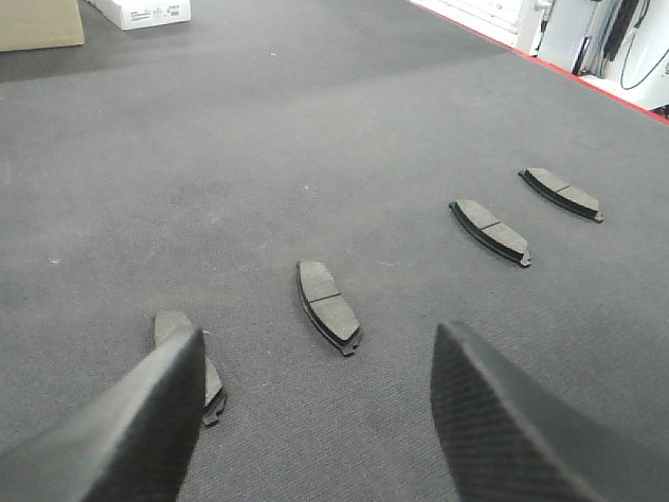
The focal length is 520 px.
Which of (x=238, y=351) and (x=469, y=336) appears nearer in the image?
(x=469, y=336)

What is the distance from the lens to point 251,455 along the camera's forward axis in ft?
1.22

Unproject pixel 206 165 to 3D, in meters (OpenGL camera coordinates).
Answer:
(-0.157, 0.105, -0.634)

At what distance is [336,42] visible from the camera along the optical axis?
0.99 meters

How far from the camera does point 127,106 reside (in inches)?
28.69

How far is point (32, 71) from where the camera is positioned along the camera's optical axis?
78.5 centimetres

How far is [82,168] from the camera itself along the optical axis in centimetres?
60.5

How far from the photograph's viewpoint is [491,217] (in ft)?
1.93

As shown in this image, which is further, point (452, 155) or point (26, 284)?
point (452, 155)

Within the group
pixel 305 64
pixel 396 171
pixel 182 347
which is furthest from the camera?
pixel 305 64

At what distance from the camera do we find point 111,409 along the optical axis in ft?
0.28

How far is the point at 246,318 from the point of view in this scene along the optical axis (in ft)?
1.51

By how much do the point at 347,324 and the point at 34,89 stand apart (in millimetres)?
609

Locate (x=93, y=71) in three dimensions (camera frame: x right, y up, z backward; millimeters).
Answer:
(-378, 282, -804)

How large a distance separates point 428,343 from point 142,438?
15.52 inches

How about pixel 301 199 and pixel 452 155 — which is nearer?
pixel 301 199

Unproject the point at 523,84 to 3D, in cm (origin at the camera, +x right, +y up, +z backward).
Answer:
(32.8, 29.1, -91.1)

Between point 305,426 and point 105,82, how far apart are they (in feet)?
2.09

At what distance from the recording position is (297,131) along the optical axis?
2.352 feet

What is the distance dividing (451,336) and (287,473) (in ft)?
0.95

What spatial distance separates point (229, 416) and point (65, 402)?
4.71 inches

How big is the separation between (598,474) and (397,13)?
1234 mm

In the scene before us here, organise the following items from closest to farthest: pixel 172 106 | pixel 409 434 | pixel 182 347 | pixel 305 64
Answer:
pixel 182 347, pixel 409 434, pixel 172 106, pixel 305 64
